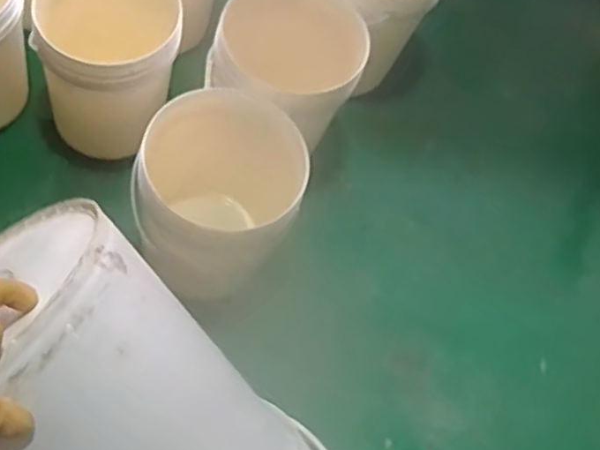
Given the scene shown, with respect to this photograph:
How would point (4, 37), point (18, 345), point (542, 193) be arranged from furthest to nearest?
point (542, 193)
point (4, 37)
point (18, 345)

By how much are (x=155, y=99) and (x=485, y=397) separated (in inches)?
38.21

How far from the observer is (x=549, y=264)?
1767 millimetres

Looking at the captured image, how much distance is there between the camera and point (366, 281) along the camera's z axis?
1625 mm

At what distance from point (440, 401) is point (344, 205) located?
48.1 cm

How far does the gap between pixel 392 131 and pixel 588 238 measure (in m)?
0.527

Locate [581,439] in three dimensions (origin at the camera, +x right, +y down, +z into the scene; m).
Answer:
(0.581, 0.462, 1.649)

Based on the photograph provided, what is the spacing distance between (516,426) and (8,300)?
1.362 meters

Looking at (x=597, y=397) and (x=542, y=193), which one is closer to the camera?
(x=597, y=397)

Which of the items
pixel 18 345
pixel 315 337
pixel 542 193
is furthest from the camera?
pixel 542 193

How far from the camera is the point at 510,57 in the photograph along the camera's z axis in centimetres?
212.3

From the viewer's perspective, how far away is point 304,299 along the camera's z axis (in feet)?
5.194

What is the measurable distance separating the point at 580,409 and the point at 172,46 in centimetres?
119.0

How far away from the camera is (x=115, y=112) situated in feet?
5.061

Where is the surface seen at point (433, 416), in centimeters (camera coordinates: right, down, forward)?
(26.6, 40.8, 155.9)

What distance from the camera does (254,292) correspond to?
1.557 m

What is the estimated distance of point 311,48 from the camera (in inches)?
62.14

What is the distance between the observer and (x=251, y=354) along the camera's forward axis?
1523 millimetres

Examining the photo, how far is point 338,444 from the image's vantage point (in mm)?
1483

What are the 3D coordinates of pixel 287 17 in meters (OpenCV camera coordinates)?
(-0.038, -0.456, 1.517)

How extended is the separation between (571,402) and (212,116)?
100.5cm

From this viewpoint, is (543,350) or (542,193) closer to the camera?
(543,350)

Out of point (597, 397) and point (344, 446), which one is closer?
point (344, 446)
